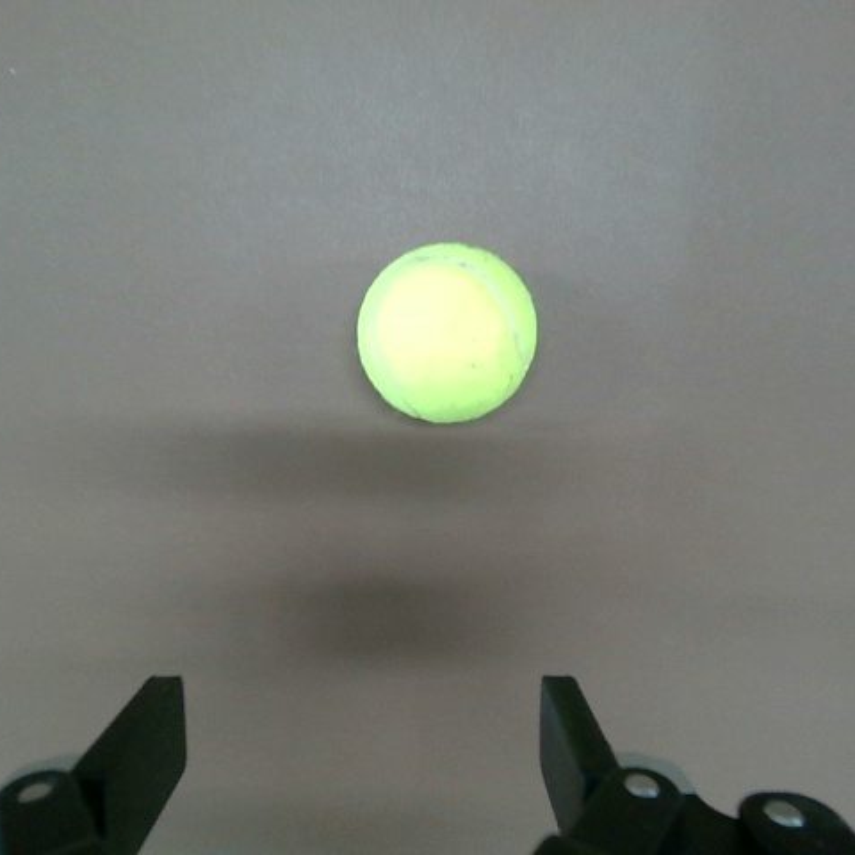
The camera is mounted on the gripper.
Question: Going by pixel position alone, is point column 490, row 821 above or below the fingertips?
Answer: Below

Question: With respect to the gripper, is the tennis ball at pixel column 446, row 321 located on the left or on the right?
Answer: Right

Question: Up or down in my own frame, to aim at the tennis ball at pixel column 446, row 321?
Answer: Up

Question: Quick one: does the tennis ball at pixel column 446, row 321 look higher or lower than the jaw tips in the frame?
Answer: Higher

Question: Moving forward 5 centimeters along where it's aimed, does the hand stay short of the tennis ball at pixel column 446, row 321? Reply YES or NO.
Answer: YES

